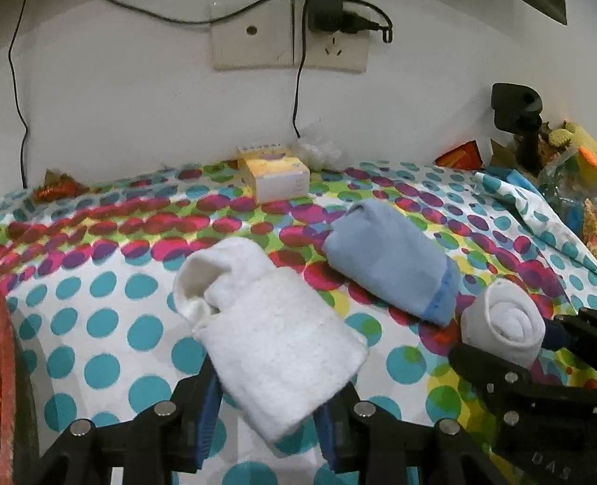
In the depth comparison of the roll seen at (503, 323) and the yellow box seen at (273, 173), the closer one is the roll.
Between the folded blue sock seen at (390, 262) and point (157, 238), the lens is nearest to the folded blue sock seen at (390, 262).
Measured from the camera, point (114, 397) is one hundred eight millimetres away.
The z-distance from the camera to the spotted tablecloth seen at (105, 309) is one hundred fifty-two millimetres.
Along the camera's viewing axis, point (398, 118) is three hundred twenty-seven millimetres out.
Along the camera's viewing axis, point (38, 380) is one hundred two millimetres out.
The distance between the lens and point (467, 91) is three hundred eleven millimetres.
